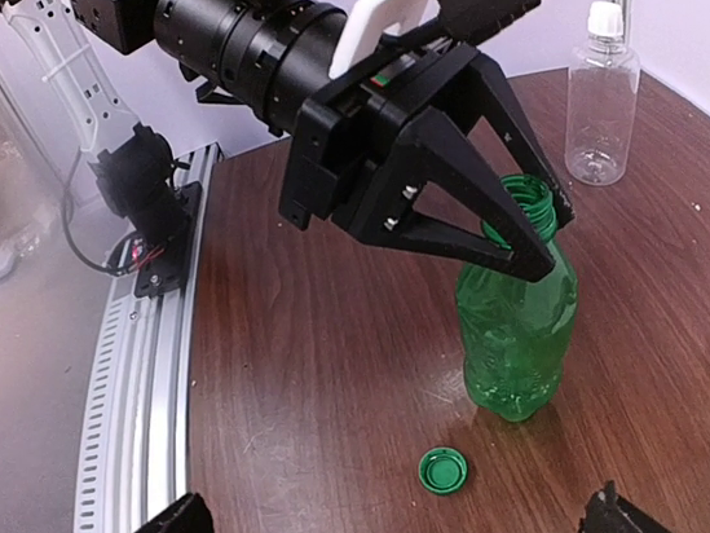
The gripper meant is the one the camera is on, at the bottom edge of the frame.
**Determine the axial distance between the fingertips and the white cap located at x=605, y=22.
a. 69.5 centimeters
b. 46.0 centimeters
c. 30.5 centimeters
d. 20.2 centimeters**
c

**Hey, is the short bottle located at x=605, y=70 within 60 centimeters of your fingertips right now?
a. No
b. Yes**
b

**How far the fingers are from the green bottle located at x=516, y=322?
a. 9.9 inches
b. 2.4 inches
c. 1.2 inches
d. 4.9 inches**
d

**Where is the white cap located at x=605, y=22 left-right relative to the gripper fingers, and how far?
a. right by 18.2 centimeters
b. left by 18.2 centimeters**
a

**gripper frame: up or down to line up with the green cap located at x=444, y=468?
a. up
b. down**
b

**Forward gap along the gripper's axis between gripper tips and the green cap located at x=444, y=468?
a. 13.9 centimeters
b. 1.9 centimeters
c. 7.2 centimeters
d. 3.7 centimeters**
a

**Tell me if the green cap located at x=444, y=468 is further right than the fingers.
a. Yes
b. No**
a

